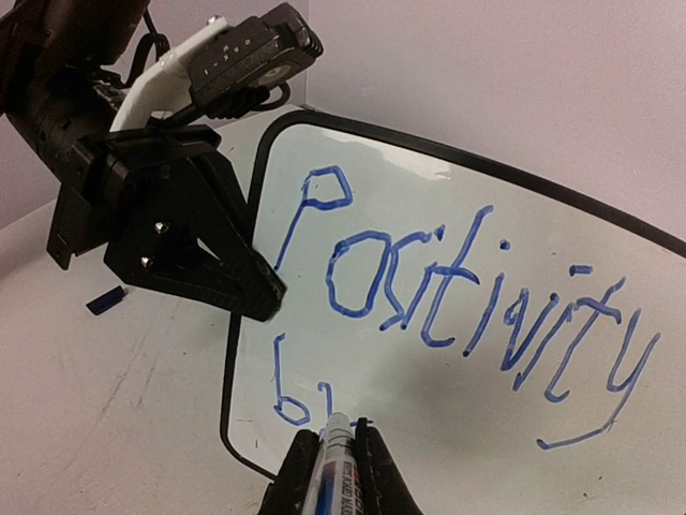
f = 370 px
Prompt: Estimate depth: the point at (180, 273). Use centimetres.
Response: 17.1

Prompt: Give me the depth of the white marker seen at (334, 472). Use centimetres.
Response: 7.1

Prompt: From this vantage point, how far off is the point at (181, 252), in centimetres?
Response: 17.7

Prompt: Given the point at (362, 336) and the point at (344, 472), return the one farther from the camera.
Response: point at (362, 336)

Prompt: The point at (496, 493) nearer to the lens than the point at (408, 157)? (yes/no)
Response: no

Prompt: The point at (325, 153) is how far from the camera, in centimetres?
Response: 15.1

